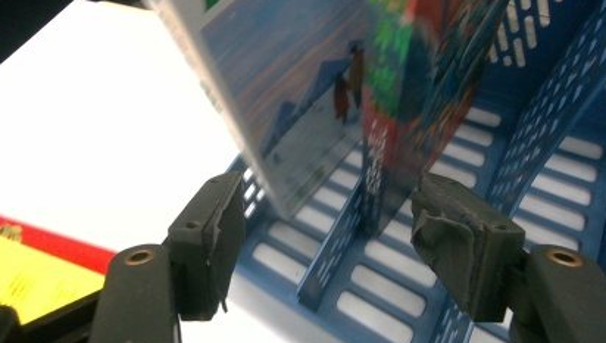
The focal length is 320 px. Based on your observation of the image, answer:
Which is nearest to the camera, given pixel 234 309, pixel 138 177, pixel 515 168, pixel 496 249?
pixel 496 249

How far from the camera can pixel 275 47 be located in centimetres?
16.7

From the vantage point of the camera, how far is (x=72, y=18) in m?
0.505

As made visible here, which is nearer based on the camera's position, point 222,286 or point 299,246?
point 222,286

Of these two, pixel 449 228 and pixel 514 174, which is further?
pixel 514 174

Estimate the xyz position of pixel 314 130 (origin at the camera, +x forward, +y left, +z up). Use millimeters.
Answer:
(238, -8, 31)

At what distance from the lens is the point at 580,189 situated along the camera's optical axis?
0.862ft

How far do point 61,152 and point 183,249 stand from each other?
398 mm

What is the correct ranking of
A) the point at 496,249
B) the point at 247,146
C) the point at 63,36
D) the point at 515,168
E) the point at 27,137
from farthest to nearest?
the point at 63,36 > the point at 27,137 > the point at 515,168 > the point at 247,146 > the point at 496,249

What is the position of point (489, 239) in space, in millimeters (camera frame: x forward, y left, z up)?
(68, -40, -14)

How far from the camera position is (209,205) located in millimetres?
79

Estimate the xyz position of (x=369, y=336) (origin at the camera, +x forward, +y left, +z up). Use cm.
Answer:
(23.3, -4.9, -12.1)

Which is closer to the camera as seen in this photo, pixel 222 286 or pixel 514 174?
pixel 222 286

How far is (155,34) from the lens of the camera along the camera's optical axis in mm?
454

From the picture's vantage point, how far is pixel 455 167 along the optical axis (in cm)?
28.7

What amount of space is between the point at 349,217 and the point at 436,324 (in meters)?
0.104

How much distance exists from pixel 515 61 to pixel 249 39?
23.3 centimetres

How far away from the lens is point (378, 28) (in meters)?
0.100

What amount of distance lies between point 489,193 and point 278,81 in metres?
0.196

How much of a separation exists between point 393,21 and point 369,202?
0.432 ft

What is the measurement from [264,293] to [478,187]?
0.664 ft

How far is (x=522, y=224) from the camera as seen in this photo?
0.838 feet

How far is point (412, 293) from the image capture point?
0.797 ft
